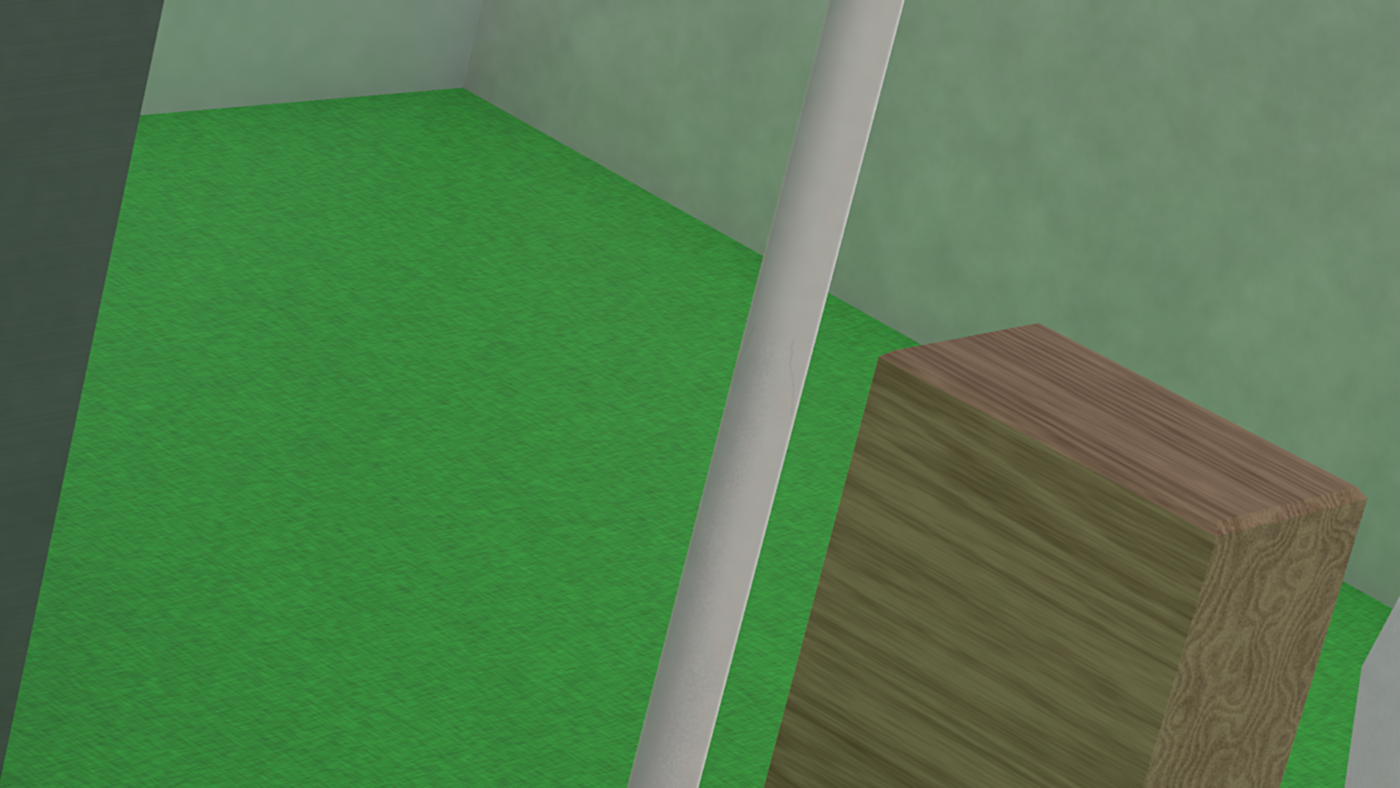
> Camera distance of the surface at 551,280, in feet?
13.4ft, roughly.
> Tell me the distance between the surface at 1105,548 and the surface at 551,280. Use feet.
My estimate is 6.8ft.
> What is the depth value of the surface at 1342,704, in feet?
Close to 12.1ft.
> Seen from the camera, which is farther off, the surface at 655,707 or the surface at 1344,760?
It's the surface at 1344,760.
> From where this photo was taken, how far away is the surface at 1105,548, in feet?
Maybe 6.7ft.
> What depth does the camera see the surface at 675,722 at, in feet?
Around 2.4ft.
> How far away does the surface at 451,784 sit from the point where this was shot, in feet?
It's about 10.6ft away.
